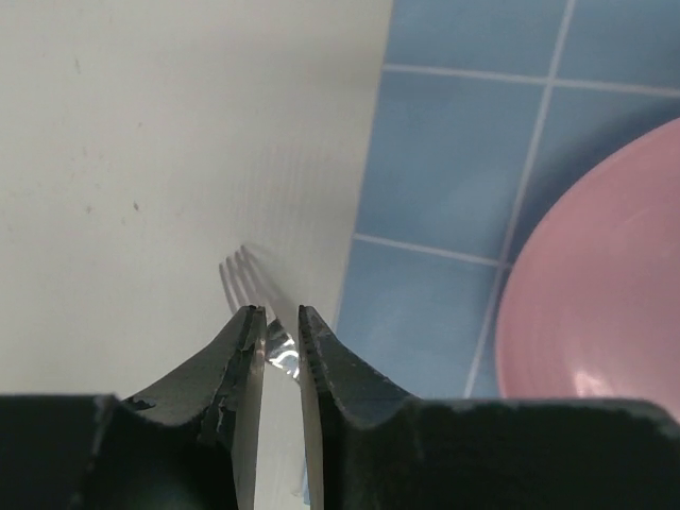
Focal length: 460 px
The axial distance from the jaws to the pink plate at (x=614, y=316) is 0.029 m.
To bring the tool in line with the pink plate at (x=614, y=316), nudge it right.
